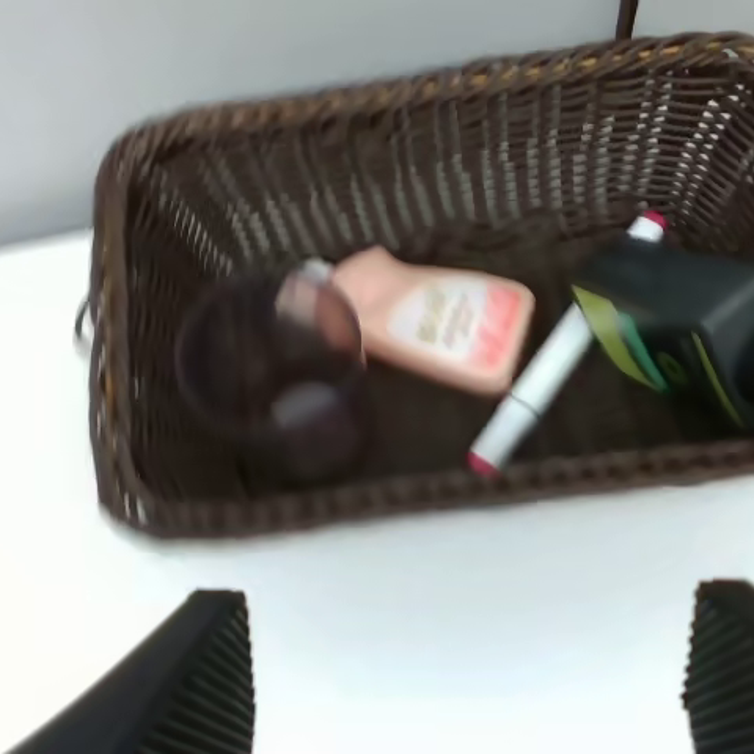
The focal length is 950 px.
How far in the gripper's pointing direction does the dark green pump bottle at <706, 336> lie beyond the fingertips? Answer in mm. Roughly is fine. 217 mm
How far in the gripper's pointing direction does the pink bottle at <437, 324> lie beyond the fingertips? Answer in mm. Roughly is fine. 301 mm
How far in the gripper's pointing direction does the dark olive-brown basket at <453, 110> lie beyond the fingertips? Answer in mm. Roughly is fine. 325 mm
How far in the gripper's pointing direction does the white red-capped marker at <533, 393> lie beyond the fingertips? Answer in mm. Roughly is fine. 292 mm
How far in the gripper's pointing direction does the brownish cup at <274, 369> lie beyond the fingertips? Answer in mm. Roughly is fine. 322 mm
